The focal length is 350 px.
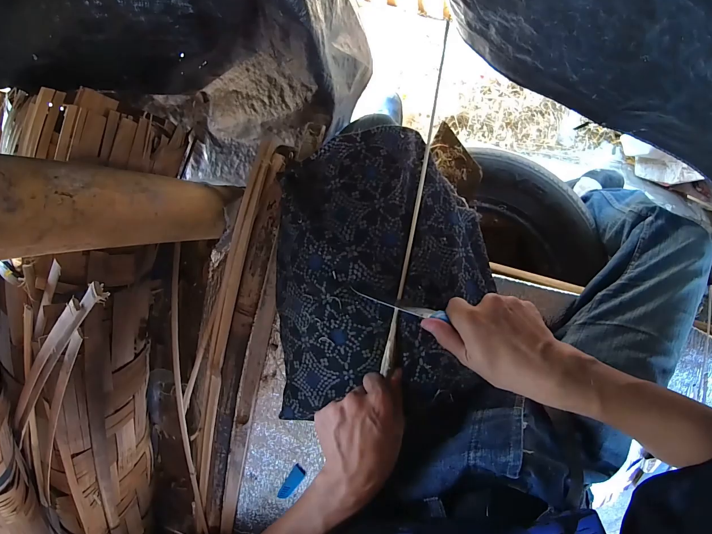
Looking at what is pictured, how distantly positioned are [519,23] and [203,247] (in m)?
0.605

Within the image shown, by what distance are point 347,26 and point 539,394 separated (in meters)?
0.644

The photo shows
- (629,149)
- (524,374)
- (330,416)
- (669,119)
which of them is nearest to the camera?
(524,374)

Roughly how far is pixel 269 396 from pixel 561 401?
0.437 m

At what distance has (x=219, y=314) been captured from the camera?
1.699 ft

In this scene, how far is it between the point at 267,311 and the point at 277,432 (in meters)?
0.219

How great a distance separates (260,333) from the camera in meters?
0.518

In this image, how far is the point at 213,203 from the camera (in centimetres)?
42.1

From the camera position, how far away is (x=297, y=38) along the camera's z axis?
0.389m

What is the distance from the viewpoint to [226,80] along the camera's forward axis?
56.6 cm

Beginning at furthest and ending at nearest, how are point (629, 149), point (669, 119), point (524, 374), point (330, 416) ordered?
point (629, 149)
point (669, 119)
point (330, 416)
point (524, 374)

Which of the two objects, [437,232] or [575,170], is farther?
[575,170]

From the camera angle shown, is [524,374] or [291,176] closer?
[524,374]

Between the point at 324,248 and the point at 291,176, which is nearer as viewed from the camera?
the point at 324,248

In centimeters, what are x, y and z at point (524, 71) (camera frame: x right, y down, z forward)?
(26.8, -30.9, 44.5)

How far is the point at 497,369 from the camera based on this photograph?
27.0cm

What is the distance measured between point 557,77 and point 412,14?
0.846m

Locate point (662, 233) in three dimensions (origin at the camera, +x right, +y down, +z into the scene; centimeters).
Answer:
(46.0, -4.0, 37.4)

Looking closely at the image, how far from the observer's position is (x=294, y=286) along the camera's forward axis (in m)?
0.387

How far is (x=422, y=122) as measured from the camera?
905 millimetres

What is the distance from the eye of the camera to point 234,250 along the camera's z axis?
492 mm

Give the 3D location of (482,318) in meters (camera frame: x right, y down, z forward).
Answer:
(0.110, 0.046, 0.289)

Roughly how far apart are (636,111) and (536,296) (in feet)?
1.099
